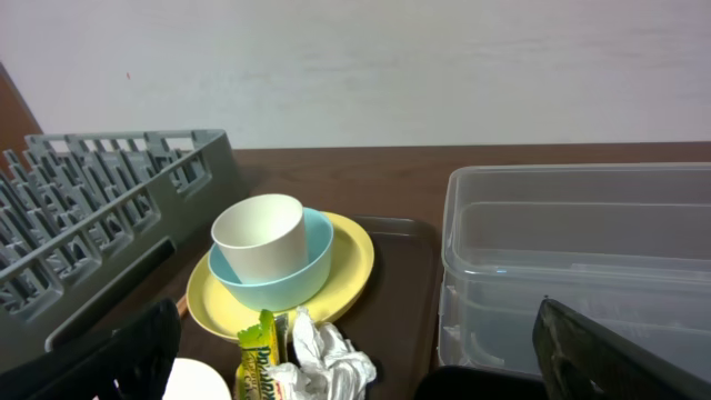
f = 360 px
Is the white cup at pixel <258, 228> wider than 100 mm across? Write 1 for yes and 0 for no.
0
With the camera as the reference point, is the grey dish rack at pixel <124, 178> closer or farther than the white cup at pixel <258, 228>?
farther
As seen in the frame, should the grey dish rack at pixel <124, 178> be carried up or down to reach the light blue bowl at pixel <280, 295>?
down
The light blue bowl at pixel <280, 295> stays where it is. Does the white cup at pixel <258, 228> need to move up or down in the image to get there?
down
When the grey dish rack at pixel <124, 178> is moved to the white cup at pixel <258, 228>, does it go right or left in the photo?
right
